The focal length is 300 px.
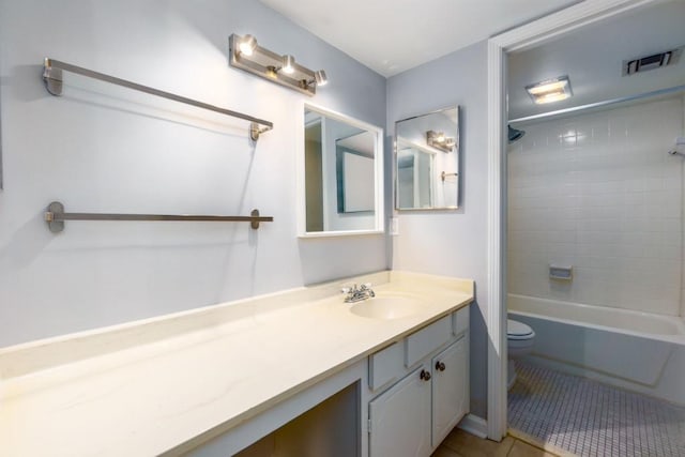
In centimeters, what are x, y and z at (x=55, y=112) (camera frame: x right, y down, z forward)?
(-82, -33, 84)

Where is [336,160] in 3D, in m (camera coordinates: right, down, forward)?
(-0.03, -0.39, 1.68)

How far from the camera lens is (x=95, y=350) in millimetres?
890

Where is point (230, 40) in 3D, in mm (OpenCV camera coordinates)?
(-455, -766, 1208)

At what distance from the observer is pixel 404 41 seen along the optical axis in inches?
63.7

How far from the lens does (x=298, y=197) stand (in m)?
1.44

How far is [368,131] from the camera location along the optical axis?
186 cm

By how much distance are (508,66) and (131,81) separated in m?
1.91

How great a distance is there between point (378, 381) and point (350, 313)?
1.22ft

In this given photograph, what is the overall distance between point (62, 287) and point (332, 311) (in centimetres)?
94

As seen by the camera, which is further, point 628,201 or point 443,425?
point 628,201

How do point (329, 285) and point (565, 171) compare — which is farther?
point (565, 171)

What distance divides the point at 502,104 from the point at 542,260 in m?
1.95

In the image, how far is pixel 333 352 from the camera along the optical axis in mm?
939

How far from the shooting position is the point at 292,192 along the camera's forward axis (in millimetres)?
1443

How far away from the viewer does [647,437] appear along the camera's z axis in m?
1.60

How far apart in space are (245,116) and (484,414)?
193 cm

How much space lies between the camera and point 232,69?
4.03 feet

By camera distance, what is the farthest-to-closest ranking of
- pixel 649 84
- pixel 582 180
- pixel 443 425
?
pixel 582 180, pixel 649 84, pixel 443 425

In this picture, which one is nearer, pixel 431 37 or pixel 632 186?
pixel 431 37

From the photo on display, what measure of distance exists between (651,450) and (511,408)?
2.06 feet

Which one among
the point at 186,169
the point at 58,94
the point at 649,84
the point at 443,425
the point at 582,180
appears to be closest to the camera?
the point at 58,94

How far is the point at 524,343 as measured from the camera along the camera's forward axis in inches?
81.0
